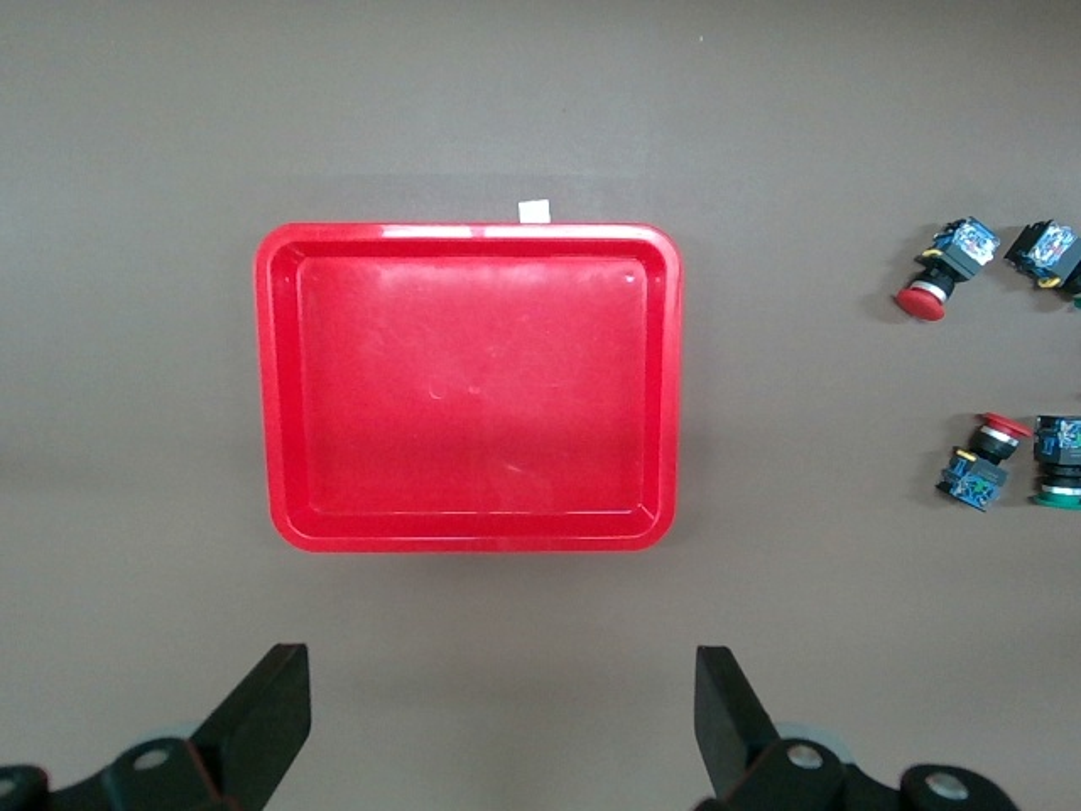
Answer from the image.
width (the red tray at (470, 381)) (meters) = 0.33
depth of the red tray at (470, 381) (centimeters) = 54
